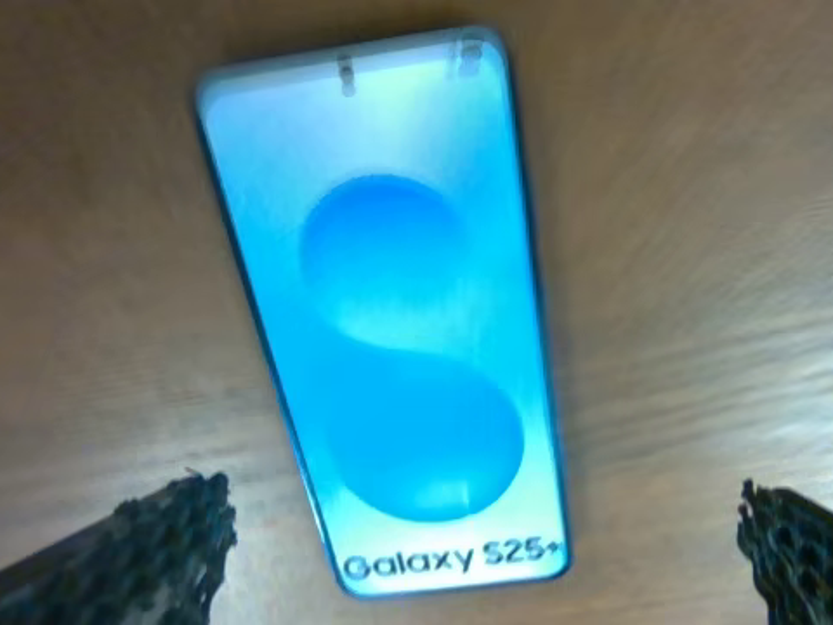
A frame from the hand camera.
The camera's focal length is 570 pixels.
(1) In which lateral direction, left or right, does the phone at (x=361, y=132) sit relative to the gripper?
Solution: Left.
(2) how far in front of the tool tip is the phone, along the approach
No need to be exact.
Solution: 69 millimetres.
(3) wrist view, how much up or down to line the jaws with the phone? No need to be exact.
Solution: 52 millimetres up.
